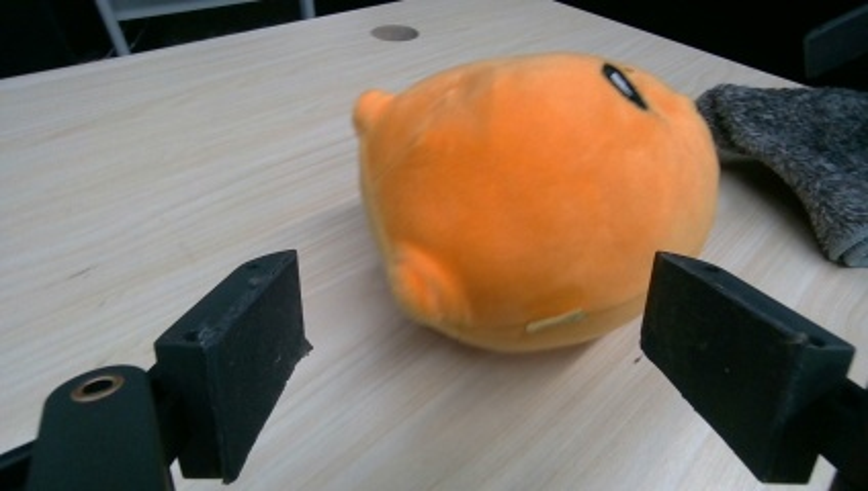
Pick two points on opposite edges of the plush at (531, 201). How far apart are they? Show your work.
Physical size ≈ 12.6 cm
Opposite edges: (374, 233), (717, 165)
Apparent size = √((717 − 374)² + (233 − 165)²) = 350 px
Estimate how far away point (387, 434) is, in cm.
16.7
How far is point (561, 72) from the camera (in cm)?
14.5
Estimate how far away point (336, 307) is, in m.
0.208
